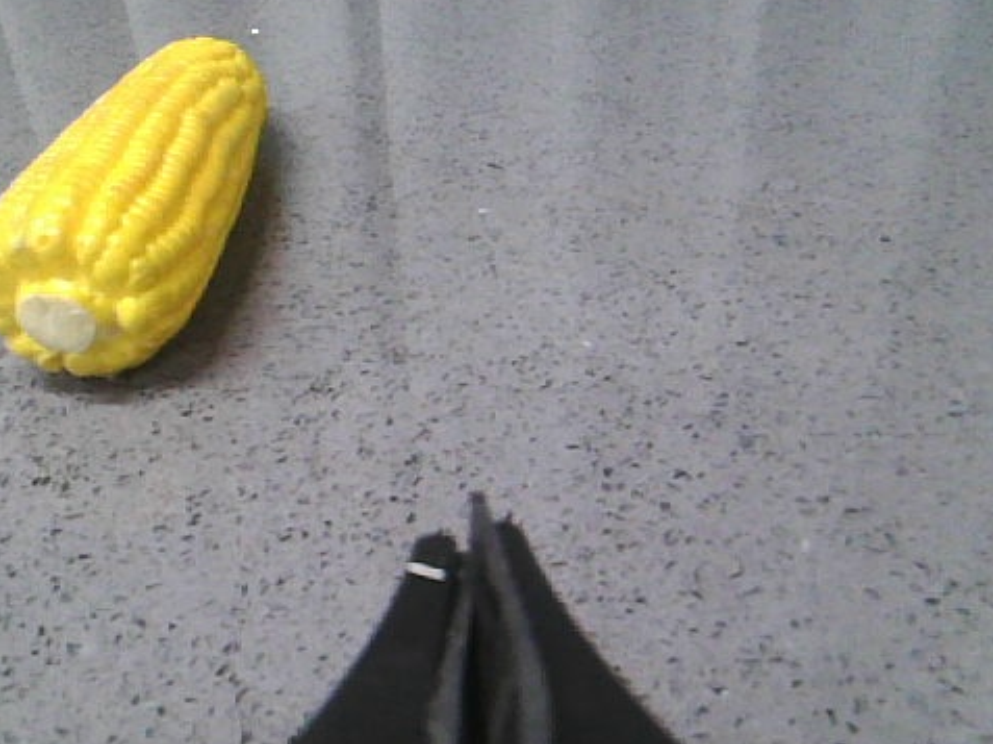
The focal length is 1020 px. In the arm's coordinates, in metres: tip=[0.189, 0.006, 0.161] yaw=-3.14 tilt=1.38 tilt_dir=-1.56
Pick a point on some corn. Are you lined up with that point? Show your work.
Corn: at (130, 196)
Where the gripper would land if lowered vertically: below the picture
Offset right in the picture ≈ -0.079 m
Offset up in the picture ≈ 0.135 m
Picture right, in the arm's axes = (cos(yaw), sin(yaw)) = (cos(-3.14), sin(-3.14)) = (-1.000, -0.002)
Picture up, in the arm's axes = (-sin(yaw), cos(yaw)) = (0.002, -1.000)
Move = offset right * picture right + offset up * picture up = -0.079 * (-1.000, -0.002) + 0.135 * (0.002, -1.000) = (0.079, -0.135) m
Goal = tip + move = (0.189, 0.006) + (0.079, -0.135) = (0.268, -0.129) m
Distance to move = sqrt(0.079^2 + (-0.135)^2) = 0.156 m
Lined up (within 0.02 m)? 0.156 >= 0.02, so no
